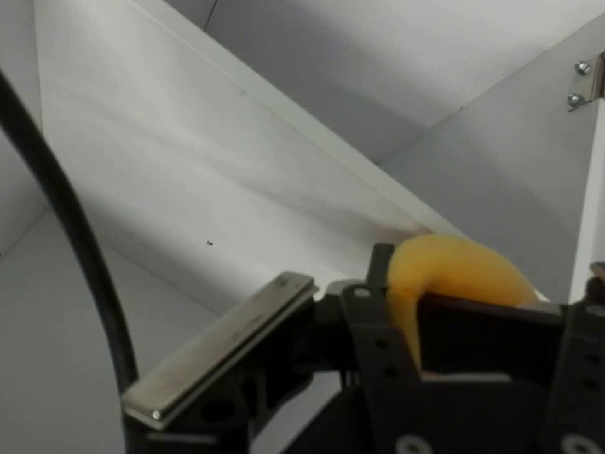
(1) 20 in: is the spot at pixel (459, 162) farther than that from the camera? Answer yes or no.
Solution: No
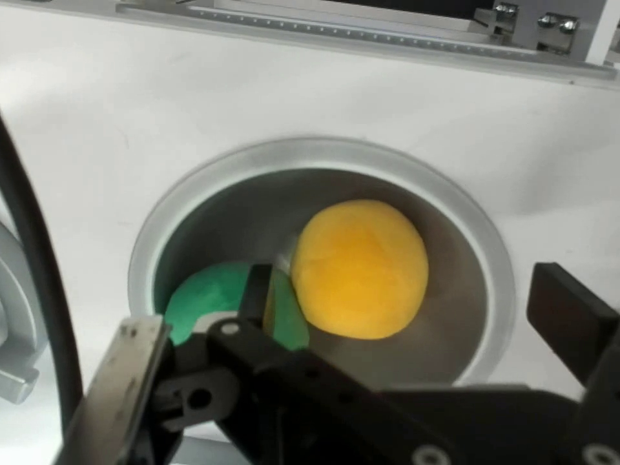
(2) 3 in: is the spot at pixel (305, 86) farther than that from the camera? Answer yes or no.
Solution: Yes
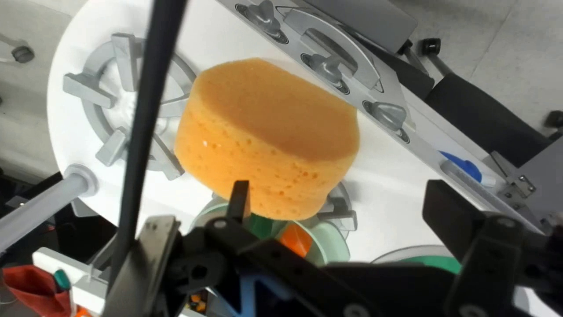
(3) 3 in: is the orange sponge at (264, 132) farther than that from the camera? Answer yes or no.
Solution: Yes
